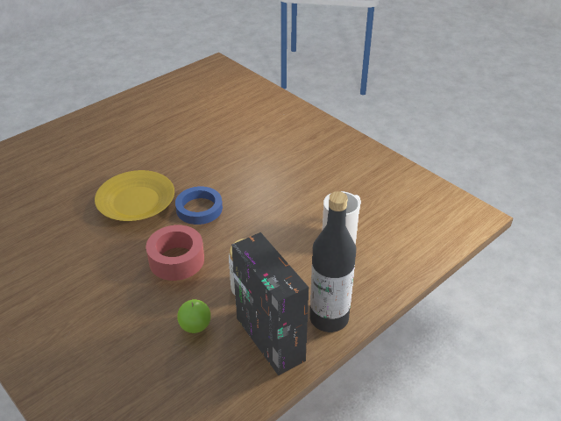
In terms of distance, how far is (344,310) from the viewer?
1.181m

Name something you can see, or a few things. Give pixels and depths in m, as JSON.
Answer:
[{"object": "box", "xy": [271, 302], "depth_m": 1.031}]

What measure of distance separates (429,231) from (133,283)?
64.7cm

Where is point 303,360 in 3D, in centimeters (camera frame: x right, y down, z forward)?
(4.2, 26.9, 115.2)

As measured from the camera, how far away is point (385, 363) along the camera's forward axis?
1897 mm

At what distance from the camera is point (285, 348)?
109.6 cm

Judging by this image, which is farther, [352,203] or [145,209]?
[145,209]

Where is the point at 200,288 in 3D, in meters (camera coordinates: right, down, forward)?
(-0.162, 0.158, 1.290)

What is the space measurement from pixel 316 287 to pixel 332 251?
0.320ft

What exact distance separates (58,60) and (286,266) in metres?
2.648

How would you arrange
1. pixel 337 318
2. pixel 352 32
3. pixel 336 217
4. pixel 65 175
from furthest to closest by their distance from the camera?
pixel 352 32 > pixel 65 175 > pixel 337 318 > pixel 336 217

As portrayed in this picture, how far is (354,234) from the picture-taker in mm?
1345

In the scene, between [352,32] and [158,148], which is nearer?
[158,148]

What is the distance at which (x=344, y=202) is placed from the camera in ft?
3.379

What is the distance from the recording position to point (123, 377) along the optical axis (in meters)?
1.134

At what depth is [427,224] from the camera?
4.699 feet

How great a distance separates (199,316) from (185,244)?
235mm

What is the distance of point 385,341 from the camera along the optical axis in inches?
77.04
